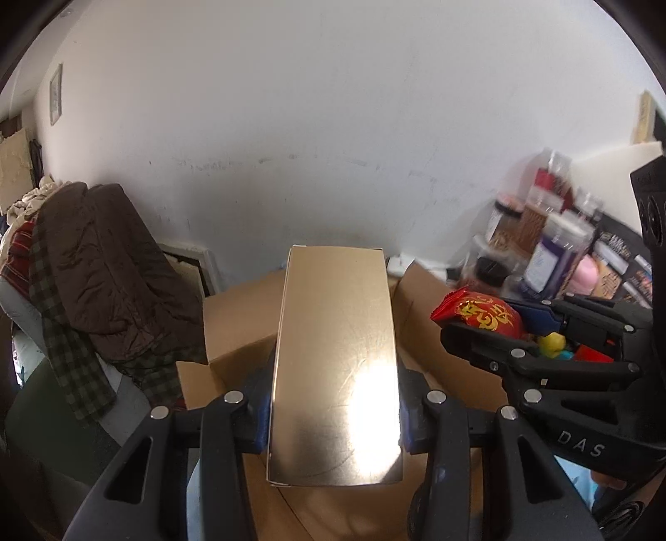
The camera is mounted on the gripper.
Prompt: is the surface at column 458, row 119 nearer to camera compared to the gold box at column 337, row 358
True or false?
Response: false

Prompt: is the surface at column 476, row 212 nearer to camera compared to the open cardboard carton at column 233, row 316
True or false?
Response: false

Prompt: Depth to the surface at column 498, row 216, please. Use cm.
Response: 36 cm

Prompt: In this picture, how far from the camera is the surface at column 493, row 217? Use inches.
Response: 15 in

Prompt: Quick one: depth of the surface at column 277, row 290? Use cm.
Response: 36 cm

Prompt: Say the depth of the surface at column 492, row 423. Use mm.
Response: 62 mm

